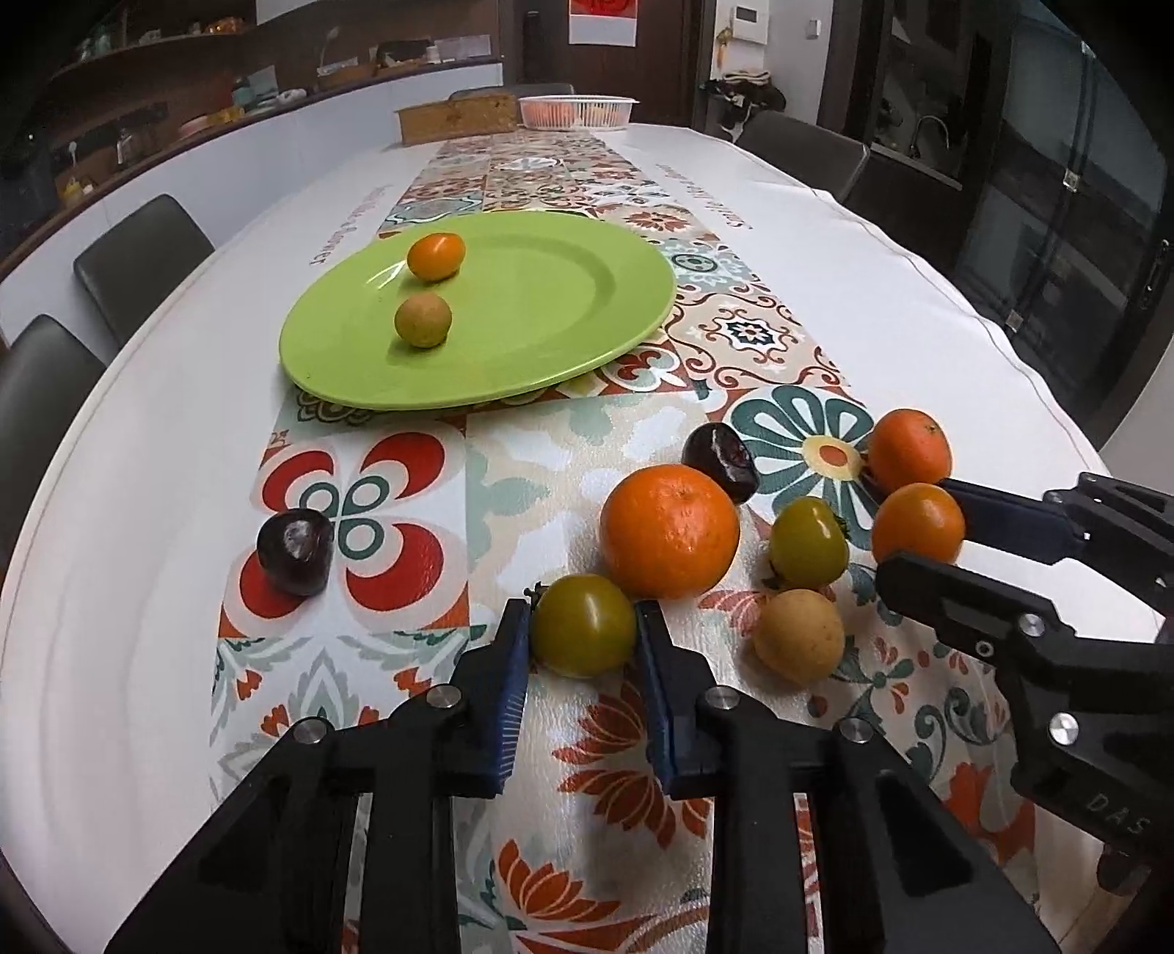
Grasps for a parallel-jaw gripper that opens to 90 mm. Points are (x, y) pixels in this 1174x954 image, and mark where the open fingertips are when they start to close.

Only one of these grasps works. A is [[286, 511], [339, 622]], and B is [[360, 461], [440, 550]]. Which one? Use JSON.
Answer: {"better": "A", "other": "misses"}

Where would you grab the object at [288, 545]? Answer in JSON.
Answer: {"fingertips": [[262, 613], [358, 509]]}

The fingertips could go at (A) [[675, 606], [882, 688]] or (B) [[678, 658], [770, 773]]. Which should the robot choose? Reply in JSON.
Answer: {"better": "A", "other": "misses"}

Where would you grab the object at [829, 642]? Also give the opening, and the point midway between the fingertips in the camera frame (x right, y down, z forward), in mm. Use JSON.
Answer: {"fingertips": [[741, 583], [834, 713]], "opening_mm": 51, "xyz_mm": [61, 44, 119]}

